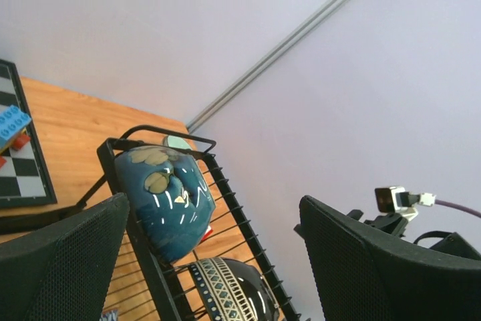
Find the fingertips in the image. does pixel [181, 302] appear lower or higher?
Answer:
lower
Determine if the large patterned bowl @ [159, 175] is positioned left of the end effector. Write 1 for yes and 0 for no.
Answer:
1
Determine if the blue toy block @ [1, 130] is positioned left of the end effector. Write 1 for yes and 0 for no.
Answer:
1
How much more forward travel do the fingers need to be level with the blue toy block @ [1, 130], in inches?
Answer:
7.8
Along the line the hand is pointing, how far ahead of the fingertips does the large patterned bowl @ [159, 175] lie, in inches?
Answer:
2.7
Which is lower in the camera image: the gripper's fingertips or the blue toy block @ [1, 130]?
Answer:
the gripper's fingertips
